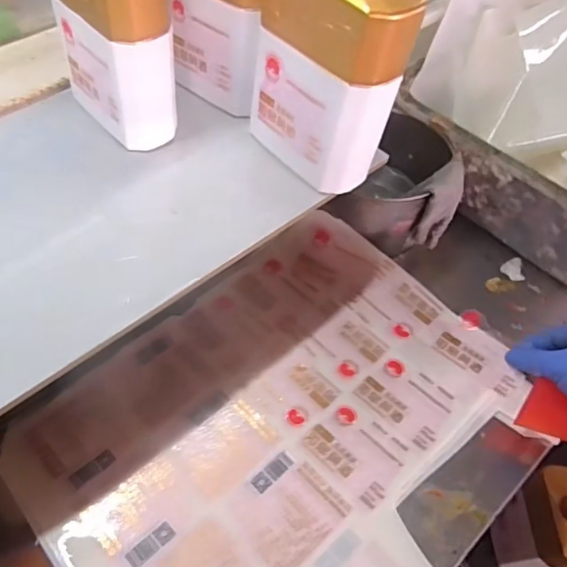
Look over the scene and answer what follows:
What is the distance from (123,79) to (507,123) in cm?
41.3

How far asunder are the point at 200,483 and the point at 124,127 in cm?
28.7

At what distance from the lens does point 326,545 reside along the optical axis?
35.4 centimetres

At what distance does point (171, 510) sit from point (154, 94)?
316mm

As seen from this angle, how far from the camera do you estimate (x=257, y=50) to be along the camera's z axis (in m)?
0.39

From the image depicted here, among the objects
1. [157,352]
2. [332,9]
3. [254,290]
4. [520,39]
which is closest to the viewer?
[332,9]

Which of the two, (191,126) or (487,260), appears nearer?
(191,126)

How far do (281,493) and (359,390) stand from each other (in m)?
0.11

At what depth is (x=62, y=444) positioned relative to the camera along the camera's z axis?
0.36 metres

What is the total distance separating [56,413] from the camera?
1.234 ft

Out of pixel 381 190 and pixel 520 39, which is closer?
pixel 381 190

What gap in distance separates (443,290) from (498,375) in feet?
0.36

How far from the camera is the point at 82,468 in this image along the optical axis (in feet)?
1.18

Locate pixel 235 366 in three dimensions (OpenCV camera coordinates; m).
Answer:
(-0.044, 0.075, 0.434)

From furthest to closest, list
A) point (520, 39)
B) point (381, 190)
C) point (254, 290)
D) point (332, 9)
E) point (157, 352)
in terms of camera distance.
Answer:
point (520, 39), point (381, 190), point (254, 290), point (157, 352), point (332, 9)

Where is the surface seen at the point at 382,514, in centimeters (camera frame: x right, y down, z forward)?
(7.2, 17.3, 37.5)

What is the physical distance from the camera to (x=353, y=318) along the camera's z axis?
18.90 inches

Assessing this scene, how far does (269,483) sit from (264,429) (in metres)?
0.04

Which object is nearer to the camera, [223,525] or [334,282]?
[223,525]

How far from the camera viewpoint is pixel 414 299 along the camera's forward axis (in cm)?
49.8

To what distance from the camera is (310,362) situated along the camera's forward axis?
44.5 centimetres

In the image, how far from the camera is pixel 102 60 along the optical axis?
356mm

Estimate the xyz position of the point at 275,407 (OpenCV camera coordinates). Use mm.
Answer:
(-9, 106, 416)
